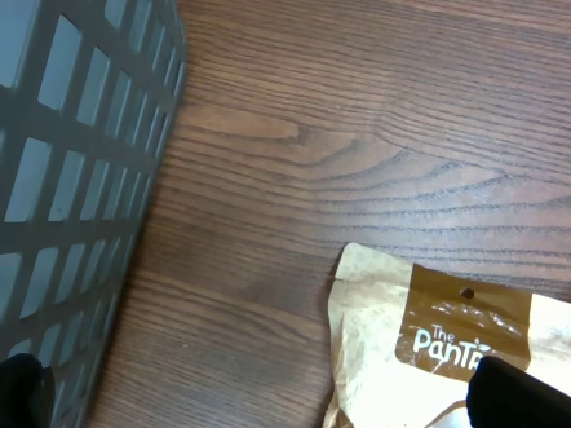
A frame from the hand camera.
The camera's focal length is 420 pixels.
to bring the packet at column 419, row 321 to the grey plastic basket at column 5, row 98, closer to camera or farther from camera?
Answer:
closer
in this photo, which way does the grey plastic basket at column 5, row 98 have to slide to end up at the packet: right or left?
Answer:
right
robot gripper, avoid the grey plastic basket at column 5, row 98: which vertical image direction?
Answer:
down
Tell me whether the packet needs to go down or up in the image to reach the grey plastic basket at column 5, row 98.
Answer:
up
